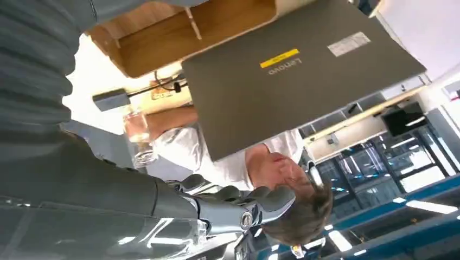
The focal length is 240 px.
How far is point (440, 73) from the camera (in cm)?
52.2
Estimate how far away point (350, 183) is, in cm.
472.6
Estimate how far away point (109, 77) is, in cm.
46.8
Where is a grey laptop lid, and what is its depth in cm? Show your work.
Position in the image: (304, 76)
Edges: (198, 110), (384, 30)
Apparent size = √((384 - 198)² + (110 - 30)²) = 202 px
True size ≈ 35.4 cm
Distance = focal length × true size / apparent size = 240 × 35.4 / 202 = 42.1 cm
